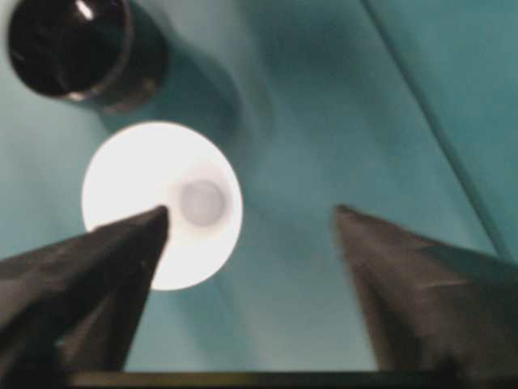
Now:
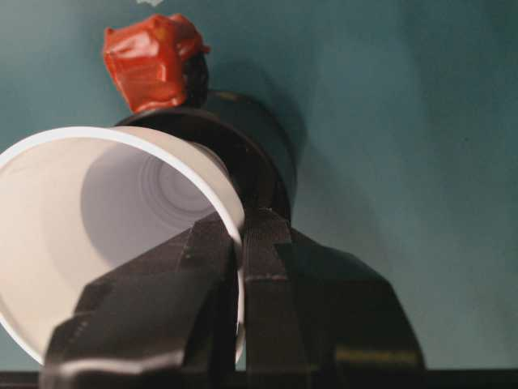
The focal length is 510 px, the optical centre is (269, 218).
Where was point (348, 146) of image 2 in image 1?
[205, 31]
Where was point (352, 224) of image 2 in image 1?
[218, 86]
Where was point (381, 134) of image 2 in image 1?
[225, 18]
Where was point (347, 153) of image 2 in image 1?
[205, 36]
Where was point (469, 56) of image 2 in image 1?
out of view
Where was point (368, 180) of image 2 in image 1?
[223, 52]
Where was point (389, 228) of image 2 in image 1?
[245, 84]
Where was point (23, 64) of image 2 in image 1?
out of view
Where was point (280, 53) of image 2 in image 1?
out of view
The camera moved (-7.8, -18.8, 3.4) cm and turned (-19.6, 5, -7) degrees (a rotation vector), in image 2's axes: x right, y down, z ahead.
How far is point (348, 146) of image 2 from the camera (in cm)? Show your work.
Match in image 1: (205, 31)
Lens distortion: small
With the camera's turn undone = (205, 31) rotated by (19.6, -5, 7) degrees = (181, -223)
Parallax in y = -223 - 146 = -369 px
Pixels from centre = -223 - 218 = -441 px
Depth = (focal length * move down - pixels from centre * move ahead) / parallax = (510 * (-18.8) - (-441) * 3.4) / (-369) = (-9588 - (-1499.4)) / (-369) = -8088.6 / (-369) = 21.9 cm
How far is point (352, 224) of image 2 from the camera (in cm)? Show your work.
Match in image 1: (218, 86)
Lens distortion: small
With the camera's turn undone = (218, 86) rotated by (19.6, -5, 7) degrees = (191, -140)
Parallax in y = -140 - 224 = -364 px
Pixels from centre = -140 - 218 = -358 px
Depth = (focal length * move down - pixels from centre * move ahead) / parallax = (510 * (-18.8) - (-358) * 3.4) / (-364) = (-9588 - (-1217.2)) / (-364) = -8370.8 / (-364) = 23.0 cm
